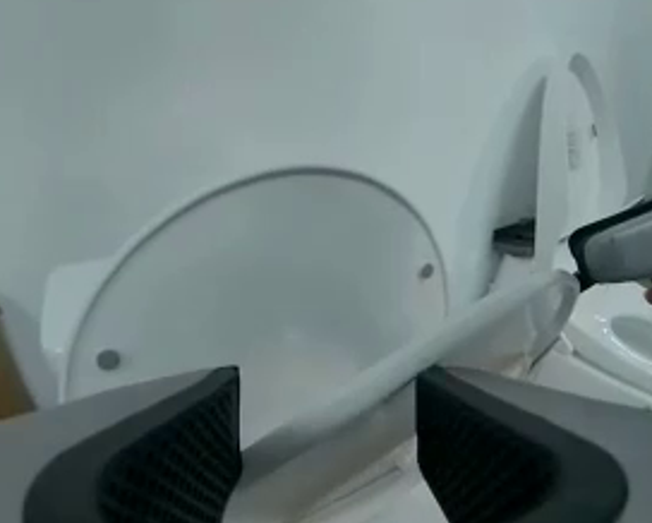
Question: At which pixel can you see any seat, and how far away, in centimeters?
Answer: (382, 409), 10 centimetres

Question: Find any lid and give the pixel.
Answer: (274, 286)

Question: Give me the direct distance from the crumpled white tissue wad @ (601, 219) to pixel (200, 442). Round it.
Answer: I can't spot any crumpled white tissue wad.

